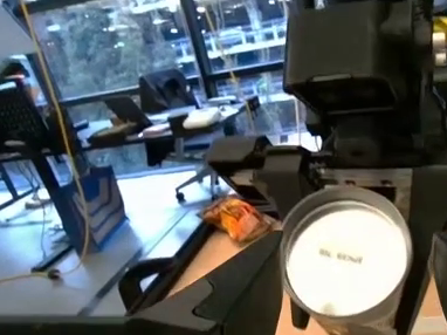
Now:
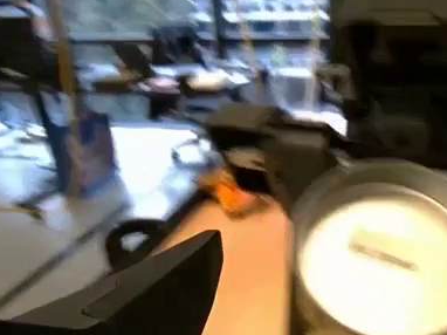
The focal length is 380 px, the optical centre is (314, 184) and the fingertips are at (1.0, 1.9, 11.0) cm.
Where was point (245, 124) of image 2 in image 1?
[234, 157]
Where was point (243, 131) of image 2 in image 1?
[235, 163]
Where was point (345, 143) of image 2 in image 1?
[320, 157]
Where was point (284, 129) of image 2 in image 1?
[268, 155]
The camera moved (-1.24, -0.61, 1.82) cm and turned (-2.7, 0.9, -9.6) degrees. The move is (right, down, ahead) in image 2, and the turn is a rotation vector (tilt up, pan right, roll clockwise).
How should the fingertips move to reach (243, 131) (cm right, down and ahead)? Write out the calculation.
Same point in image 1: (235, 163)
Lens distortion: too large to triangulate
Estimated depth ≈ 16.9 cm
Right of the camera = (x - centre x) × depth / focal length = (243 - 314) × 16.9 / 380 = -3.2 cm
Down from the camera = (y - centre y) × depth / focal length = (131 - 184) × 16.9 / 380 = -2.4 cm
Offset = (right, down, depth) - fingertips = (-3.2, -2.4, 16.9) - (1.0, 1.9, 11.0) = (-4.2, -4.3, 5.9) cm
If I closed now, would that point be between the fingertips? no
